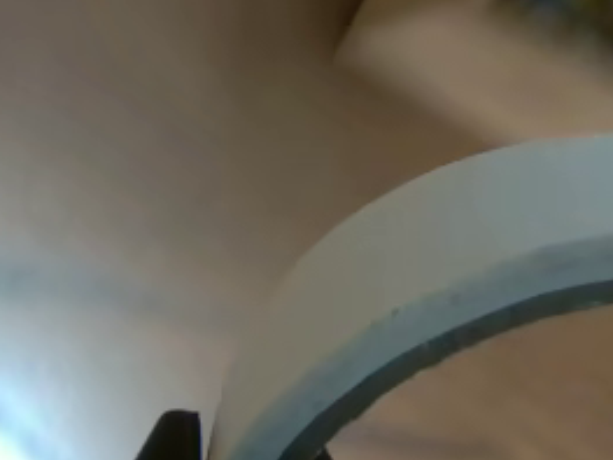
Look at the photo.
The spot at (390, 449) is how far from the camera? In centimeters, please.
Answer:
about 28.2 cm
How far apart, point to point, are the spot at (297, 447) and the spot at (208, 131)? In centimeters, please.
Answer:
about 18.8 cm
What depth does the camera see the spot at (208, 131) at? In centimeters, please.
Answer:
about 25.0 cm
How far would I have to move to get from the spot at (390, 449) to the spot at (439, 300) in a straight line? In centimeters, please.
Answer:
about 22.8 cm
Depth estimate for the spot at (120, 260), please. In centimeters, please.
Answer:
about 24.9 cm
Find the depth of the spot at (99, 47). In centimeters, please.
Answer:
about 23.8 cm
Please estimate how far the spot at (120, 260) lies from the spot at (99, 47). In centimeters, please.
Answer:
about 7.0 cm
What distance separates the spot at (509, 381) from the camera? In centimeters, please.
Answer:
about 29.0 cm
